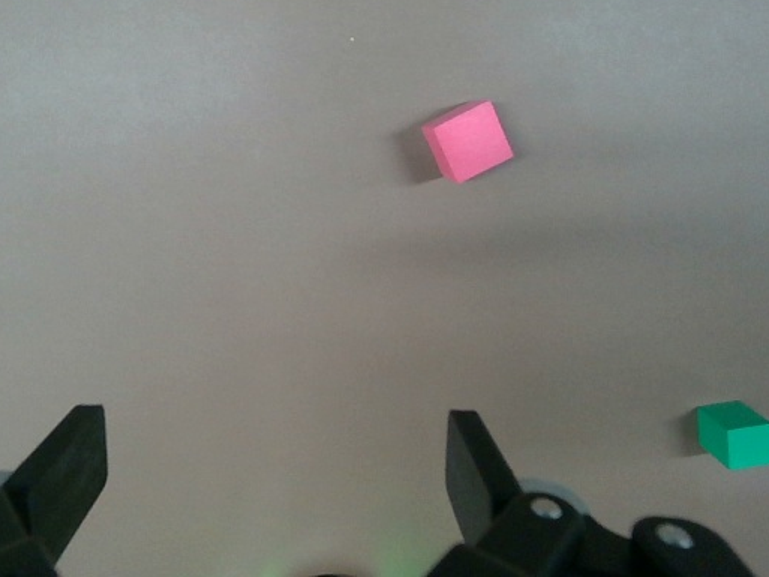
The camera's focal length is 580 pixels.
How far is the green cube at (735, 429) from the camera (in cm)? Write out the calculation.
Real span ~ 7.2 cm
Edge pixels: (733, 401), (739, 467)
Span in pixels = sqrt((739 - 733)**2 + (467 - 401)**2) = 66 px
Depth = focal length * real span / span in pixels = 580 * 7.2 / 66 = 63.3 cm
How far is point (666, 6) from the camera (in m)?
0.581
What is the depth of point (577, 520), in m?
0.099
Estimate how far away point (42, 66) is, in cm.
59.2
